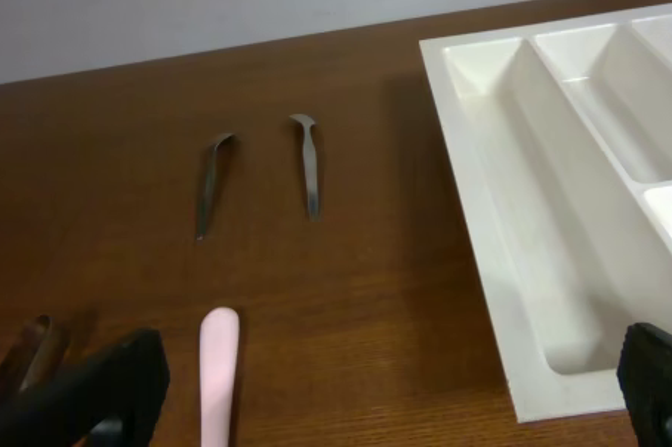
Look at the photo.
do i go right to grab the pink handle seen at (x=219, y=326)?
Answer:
Nope
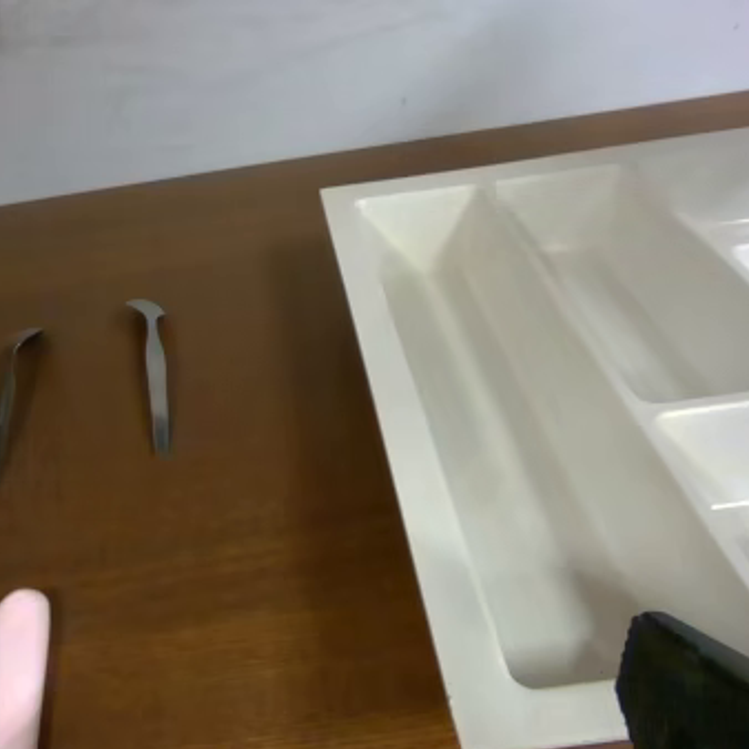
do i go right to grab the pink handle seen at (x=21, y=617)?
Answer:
Nope
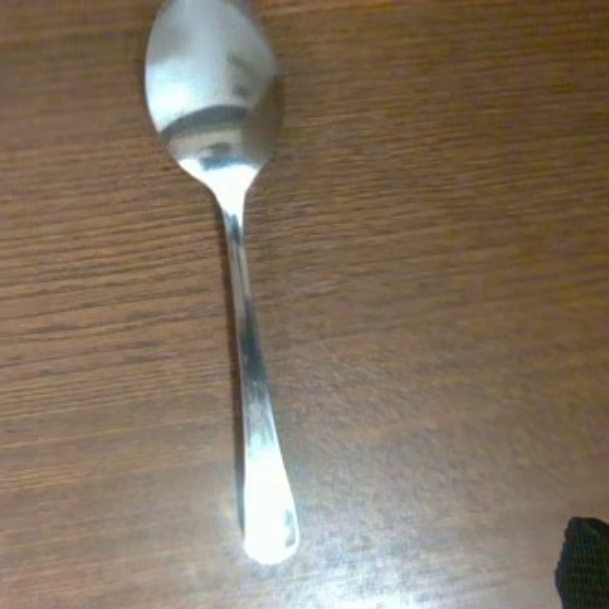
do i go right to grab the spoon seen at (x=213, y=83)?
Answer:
Nope
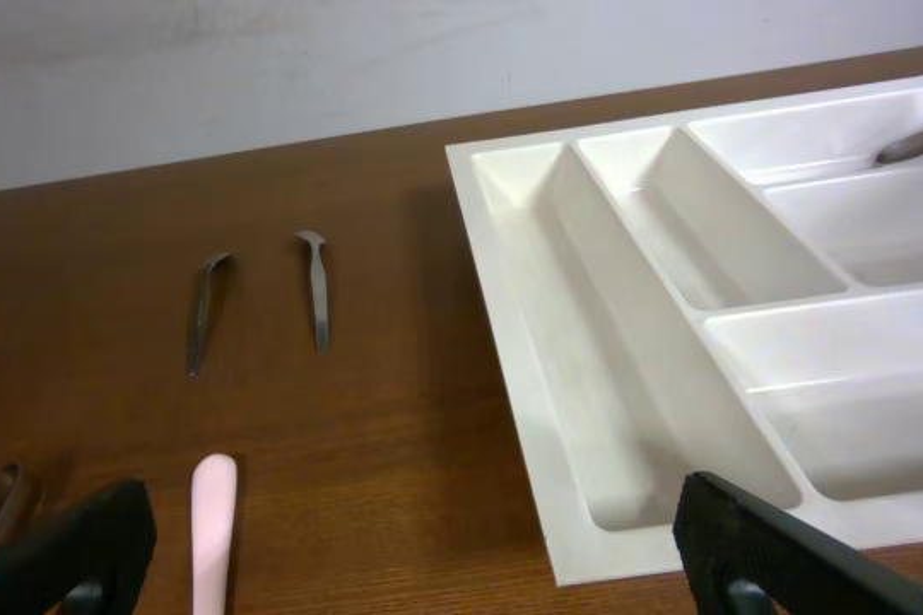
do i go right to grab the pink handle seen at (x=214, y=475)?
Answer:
Nope
